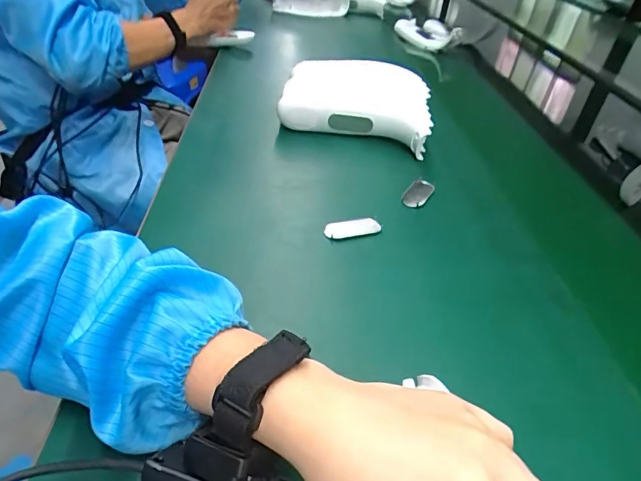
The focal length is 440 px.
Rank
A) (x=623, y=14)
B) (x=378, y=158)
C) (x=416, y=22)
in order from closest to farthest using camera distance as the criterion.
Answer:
1. (x=378, y=158)
2. (x=416, y=22)
3. (x=623, y=14)

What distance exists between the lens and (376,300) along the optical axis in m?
0.43

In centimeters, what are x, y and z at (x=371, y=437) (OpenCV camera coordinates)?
(2.2, 8.6, 19.1)

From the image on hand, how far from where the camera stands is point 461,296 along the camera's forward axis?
1.403 ft

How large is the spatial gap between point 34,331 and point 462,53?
3.463 feet

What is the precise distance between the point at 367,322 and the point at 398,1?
48.96 inches

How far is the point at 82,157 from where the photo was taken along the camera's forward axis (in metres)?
0.83

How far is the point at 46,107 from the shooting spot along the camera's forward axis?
777 millimetres

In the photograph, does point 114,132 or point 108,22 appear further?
point 114,132

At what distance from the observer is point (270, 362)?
0.21m

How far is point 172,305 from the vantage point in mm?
243

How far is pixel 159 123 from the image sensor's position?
3.127 feet

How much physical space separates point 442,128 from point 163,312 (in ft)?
1.47

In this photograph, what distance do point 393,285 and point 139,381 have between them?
268 mm

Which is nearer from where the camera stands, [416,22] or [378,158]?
[378,158]

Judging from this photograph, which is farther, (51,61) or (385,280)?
(51,61)

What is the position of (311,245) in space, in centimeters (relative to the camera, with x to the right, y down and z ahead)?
(-0.8, 0.5, 41.4)

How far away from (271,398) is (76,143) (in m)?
0.80

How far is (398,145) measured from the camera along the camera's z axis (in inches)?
23.21

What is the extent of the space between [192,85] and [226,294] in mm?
1400

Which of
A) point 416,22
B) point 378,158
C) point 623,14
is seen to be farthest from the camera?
point 623,14

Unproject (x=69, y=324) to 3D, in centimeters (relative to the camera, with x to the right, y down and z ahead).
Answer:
(-14.3, 4.8, 24.9)

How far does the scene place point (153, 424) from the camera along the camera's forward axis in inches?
9.67
